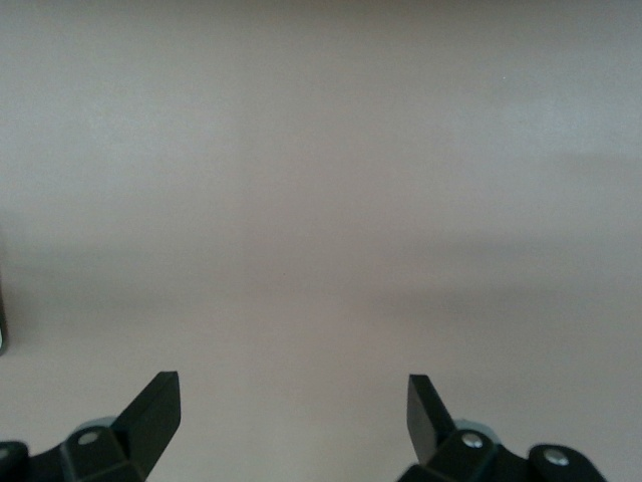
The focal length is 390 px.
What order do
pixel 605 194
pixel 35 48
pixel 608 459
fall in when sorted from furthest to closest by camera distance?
pixel 608 459
pixel 605 194
pixel 35 48

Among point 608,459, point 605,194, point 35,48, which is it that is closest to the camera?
point 35,48

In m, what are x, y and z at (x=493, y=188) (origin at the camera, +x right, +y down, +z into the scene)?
(0.238, -0.076, 0.542)

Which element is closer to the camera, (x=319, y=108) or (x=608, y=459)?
(x=319, y=108)

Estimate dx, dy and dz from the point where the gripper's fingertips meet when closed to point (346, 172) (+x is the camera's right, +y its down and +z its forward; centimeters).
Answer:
(4.3, -15.6, 37.1)

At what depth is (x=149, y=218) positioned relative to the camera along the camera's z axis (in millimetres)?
542

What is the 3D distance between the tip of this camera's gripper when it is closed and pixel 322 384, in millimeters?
456

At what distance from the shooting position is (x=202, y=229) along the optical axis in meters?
0.546

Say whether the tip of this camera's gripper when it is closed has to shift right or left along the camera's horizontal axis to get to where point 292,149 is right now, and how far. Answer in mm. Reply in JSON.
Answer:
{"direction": "left", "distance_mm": 31}

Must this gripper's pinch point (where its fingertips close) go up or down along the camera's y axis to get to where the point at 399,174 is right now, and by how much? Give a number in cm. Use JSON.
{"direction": "up", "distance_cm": 15.4}

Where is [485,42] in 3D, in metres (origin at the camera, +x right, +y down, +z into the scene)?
(0.213, -0.264, 0.508)

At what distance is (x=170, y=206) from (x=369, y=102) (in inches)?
12.13

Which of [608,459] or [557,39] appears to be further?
[608,459]

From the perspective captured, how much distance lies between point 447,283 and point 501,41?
13.17 inches

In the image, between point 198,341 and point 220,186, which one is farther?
point 198,341

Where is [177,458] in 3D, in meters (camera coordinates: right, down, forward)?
(-0.233, 0.343, 0.612)

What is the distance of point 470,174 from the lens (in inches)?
21.20

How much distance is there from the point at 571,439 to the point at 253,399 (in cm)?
51.2

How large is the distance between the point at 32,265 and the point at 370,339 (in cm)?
50.2

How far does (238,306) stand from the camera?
1.862 feet

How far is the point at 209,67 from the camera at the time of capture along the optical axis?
507 millimetres

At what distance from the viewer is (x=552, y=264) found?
56.4cm

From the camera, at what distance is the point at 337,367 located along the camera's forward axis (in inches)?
23.13

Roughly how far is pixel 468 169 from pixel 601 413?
0.448 m

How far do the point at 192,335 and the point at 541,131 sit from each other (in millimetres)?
576

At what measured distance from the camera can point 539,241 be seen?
1.828 ft

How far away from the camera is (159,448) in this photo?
0.131 metres
